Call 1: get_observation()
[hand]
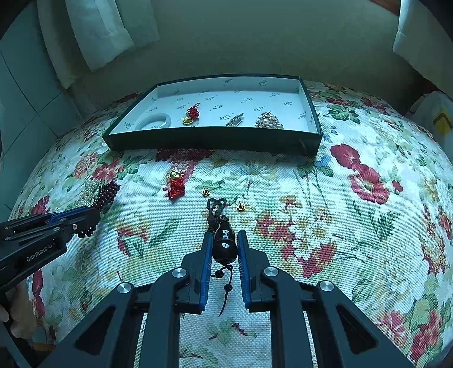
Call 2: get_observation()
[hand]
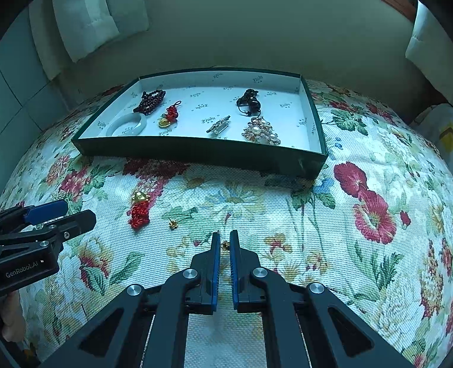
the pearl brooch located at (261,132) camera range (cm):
18.7
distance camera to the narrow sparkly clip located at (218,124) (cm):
20.7
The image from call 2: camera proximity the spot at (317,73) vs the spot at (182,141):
spot at (182,141)
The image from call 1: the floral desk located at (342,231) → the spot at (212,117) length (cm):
24.5
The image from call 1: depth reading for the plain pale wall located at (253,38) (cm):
40.9
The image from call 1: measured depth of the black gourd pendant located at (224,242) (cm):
11.0
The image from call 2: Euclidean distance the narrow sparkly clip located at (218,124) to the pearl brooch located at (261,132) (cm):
5.3
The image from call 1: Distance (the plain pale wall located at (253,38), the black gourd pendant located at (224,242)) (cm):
56.2
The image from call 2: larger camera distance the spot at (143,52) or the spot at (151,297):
spot at (143,52)
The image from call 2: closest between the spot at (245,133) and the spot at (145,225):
spot at (145,225)
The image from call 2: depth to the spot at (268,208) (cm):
15.2
